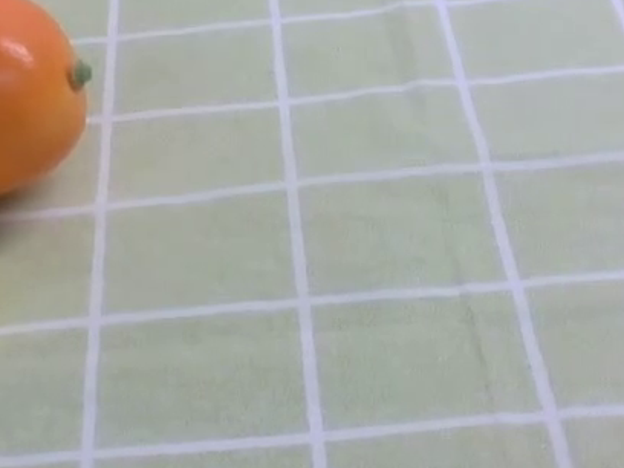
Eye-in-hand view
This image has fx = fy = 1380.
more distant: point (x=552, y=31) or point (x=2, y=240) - Point (x=552, y=31)
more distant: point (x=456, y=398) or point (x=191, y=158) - Point (x=191, y=158)
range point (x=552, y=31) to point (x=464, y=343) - 4.7 in
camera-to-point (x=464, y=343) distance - 11.8 in
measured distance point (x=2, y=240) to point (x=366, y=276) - 3.5 in
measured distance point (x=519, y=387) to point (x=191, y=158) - 4.3 in
